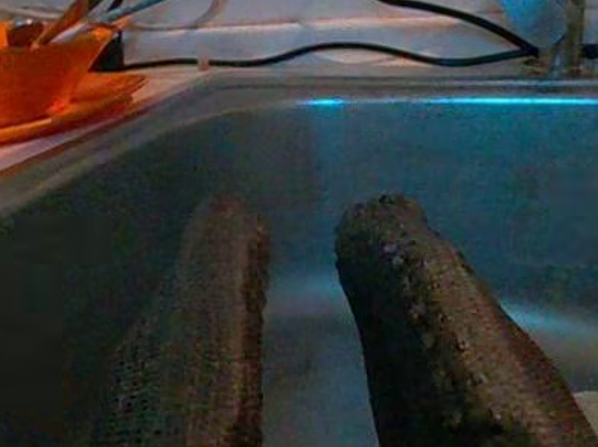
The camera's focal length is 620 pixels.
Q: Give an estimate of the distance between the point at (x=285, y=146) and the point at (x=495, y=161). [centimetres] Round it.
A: 15 cm
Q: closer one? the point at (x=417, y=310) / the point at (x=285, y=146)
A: the point at (x=417, y=310)
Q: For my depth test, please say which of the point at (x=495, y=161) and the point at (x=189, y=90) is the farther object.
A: the point at (x=189, y=90)
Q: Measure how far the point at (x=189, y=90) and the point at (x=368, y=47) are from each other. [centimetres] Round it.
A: 16 cm
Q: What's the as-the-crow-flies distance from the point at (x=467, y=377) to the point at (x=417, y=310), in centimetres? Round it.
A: 1 cm
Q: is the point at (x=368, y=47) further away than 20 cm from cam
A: yes
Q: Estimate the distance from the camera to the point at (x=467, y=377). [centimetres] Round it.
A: 6 cm
